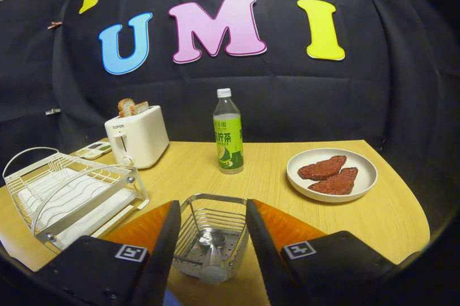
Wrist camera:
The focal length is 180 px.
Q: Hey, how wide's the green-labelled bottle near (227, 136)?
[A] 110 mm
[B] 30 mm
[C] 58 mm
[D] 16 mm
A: [C] 58 mm
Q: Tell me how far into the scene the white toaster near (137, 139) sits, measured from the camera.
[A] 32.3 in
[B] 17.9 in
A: [B] 17.9 in
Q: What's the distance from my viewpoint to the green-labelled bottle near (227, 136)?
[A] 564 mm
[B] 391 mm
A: [B] 391 mm
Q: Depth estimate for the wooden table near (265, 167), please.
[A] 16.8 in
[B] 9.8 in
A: [A] 16.8 in
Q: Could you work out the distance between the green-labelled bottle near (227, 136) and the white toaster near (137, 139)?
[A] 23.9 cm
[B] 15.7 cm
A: [A] 23.9 cm
